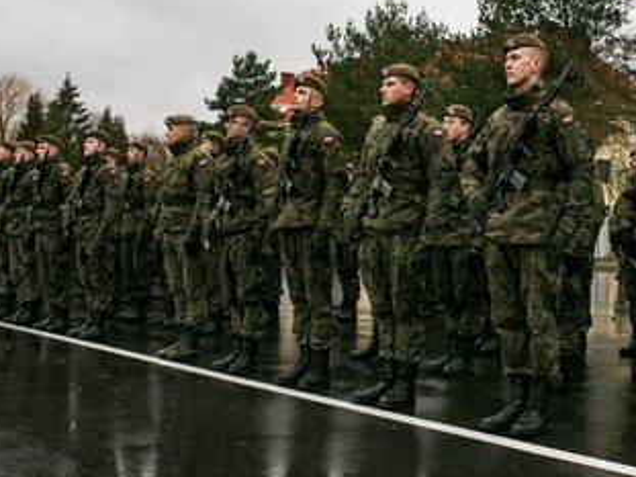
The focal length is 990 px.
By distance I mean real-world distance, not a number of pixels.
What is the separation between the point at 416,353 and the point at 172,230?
11.8ft

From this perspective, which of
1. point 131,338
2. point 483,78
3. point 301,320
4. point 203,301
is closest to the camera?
point 301,320

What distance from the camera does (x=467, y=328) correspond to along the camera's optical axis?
9.15m

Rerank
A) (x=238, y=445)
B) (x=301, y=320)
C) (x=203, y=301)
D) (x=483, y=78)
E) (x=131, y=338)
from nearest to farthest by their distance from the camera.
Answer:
(x=238, y=445) < (x=301, y=320) < (x=203, y=301) < (x=131, y=338) < (x=483, y=78)

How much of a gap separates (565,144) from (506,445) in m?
1.88

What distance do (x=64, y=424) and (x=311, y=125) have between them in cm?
309

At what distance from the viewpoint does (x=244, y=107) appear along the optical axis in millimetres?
9183

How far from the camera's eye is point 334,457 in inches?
210

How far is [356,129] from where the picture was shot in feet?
126

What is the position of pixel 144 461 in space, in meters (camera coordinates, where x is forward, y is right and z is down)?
(5.29, -0.92, 1.19)

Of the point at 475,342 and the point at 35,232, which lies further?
the point at 35,232

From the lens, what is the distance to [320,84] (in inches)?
312

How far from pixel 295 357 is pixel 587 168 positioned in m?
4.25

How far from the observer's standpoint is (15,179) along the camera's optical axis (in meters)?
12.5

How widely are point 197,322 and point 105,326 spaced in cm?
254

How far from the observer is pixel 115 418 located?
6.48m

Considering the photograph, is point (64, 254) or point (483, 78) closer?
point (64, 254)

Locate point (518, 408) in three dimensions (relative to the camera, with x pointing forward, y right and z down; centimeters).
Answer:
(610, 125, 106)

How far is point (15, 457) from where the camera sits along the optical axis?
17.6ft

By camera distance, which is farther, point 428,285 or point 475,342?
point 428,285

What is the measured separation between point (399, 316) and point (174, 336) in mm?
4973

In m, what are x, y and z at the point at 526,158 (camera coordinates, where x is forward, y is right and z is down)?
(6.21, 1.31, -0.50)

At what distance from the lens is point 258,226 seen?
858 centimetres
